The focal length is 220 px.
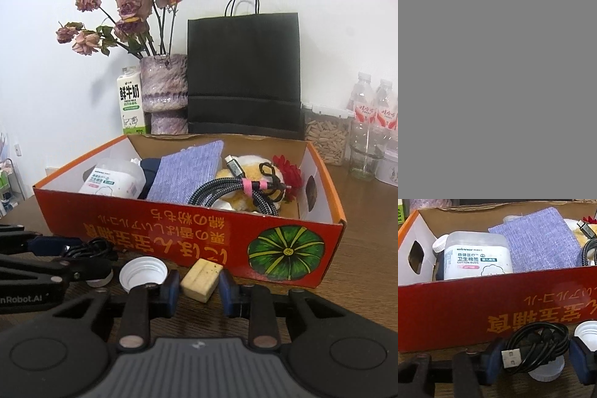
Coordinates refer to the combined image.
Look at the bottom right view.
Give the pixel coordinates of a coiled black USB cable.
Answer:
(537, 347)

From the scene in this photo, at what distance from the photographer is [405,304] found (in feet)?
0.515

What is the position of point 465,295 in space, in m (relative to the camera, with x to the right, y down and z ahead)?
(-0.023, -0.002, 0.161)

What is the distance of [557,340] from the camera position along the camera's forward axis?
0.150 metres

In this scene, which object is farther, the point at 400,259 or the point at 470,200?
the point at 470,200

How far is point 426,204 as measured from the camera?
47.1 cm

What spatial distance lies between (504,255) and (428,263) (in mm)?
125

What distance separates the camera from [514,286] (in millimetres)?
163

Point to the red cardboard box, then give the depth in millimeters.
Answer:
(528, 308), 179 millimeters

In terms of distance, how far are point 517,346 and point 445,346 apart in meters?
0.073

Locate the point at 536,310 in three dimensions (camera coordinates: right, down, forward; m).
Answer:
(0.032, 0.010, 0.183)

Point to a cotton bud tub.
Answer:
(475, 257)

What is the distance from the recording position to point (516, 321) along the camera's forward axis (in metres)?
0.187

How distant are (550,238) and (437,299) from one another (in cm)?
16.2

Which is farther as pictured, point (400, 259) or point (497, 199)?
point (497, 199)

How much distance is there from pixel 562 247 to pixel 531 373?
0.498 feet

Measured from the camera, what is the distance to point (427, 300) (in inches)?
6.23

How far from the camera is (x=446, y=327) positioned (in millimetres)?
178

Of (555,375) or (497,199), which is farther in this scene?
(497,199)

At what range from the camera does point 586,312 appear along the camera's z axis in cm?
19.7
